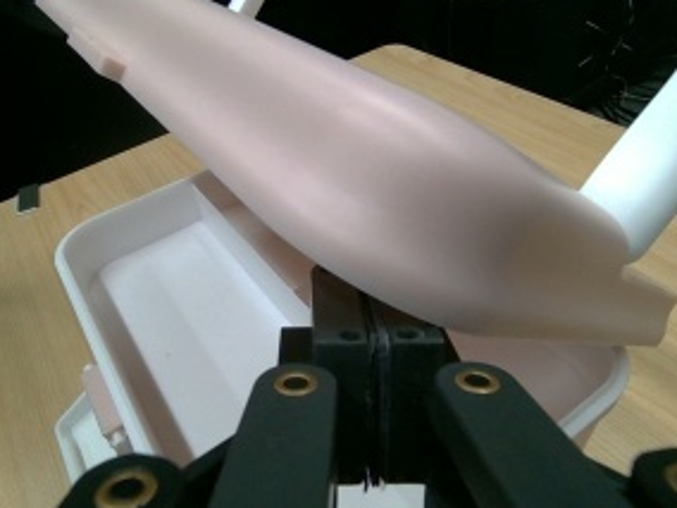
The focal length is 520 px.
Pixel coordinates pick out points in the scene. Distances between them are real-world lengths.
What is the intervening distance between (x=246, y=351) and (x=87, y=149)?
0.836 meters

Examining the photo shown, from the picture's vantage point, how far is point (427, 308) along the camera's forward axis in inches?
3.05

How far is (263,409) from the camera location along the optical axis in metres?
0.064

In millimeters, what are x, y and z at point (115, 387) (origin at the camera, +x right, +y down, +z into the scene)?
(-81, 48, 184)

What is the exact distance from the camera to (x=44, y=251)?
45.4 cm

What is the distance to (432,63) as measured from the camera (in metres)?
0.665

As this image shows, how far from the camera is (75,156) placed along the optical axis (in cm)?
90.8

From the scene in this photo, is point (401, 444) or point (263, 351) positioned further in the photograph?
point (263, 351)

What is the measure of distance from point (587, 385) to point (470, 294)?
0.144 metres

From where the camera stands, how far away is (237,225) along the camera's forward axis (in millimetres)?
286

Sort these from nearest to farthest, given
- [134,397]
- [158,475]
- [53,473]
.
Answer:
[158,475], [134,397], [53,473]

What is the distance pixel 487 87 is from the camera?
0.606 m

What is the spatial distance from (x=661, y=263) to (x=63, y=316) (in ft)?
1.477

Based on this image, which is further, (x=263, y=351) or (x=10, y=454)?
(x=10, y=454)

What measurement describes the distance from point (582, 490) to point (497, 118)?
0.549 meters

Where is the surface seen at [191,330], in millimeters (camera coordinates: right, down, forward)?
(-68, 35, 237)

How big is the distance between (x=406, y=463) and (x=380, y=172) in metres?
0.043

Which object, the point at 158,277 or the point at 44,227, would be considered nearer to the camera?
the point at 158,277

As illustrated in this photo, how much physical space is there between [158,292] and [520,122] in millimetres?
428

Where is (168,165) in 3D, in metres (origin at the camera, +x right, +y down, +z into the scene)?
(-0.180, -0.093, 0.540)

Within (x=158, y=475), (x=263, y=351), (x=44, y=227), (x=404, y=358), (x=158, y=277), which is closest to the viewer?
(x=158, y=475)

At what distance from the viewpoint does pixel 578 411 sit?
0.536 feet

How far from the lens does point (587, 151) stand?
19.50 inches
